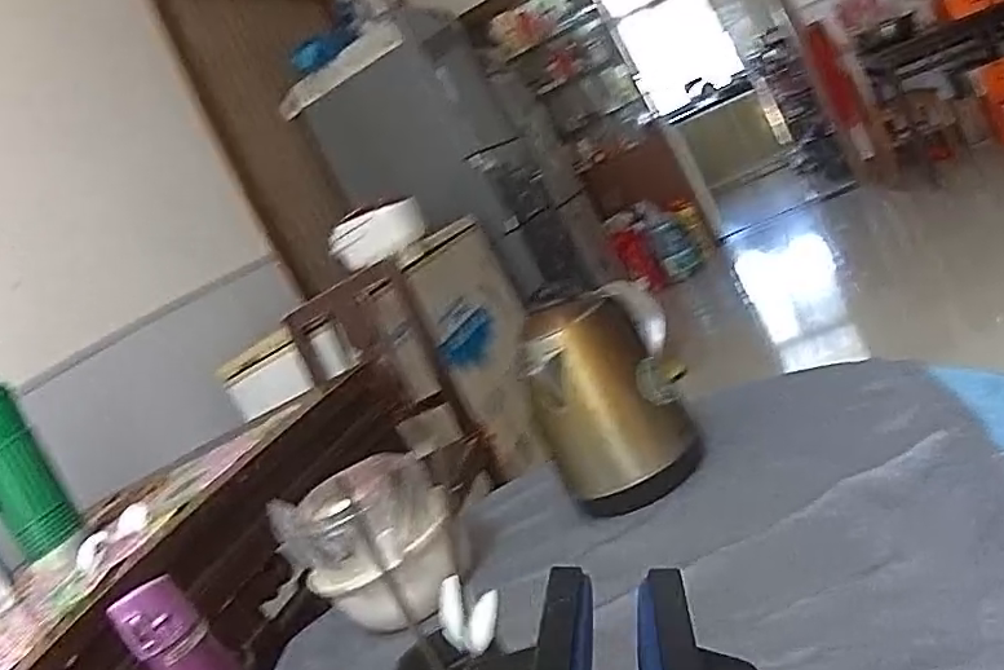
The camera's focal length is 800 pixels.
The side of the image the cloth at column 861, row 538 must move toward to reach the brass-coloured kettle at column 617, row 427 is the left.
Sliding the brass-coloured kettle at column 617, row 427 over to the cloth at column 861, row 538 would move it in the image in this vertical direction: down.
